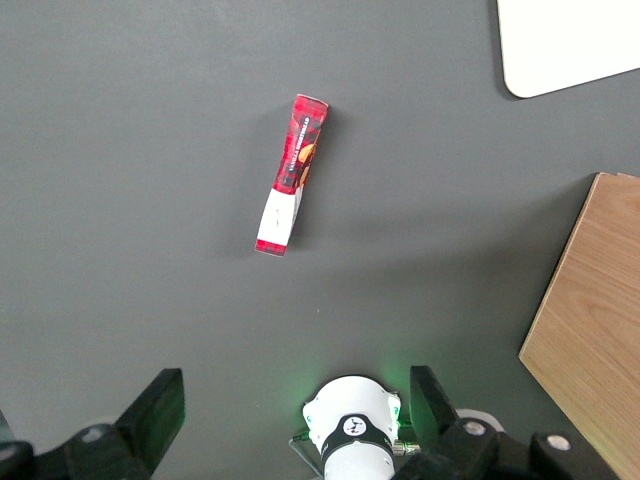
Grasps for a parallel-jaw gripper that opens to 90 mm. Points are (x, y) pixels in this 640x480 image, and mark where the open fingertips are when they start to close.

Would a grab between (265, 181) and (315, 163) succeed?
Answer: Yes

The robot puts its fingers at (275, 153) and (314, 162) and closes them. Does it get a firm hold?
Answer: Yes

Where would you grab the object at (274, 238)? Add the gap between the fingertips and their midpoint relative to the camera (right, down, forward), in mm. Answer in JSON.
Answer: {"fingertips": [[269, 172], [305, 183]], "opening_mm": 50, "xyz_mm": [-47, -90, 523]}

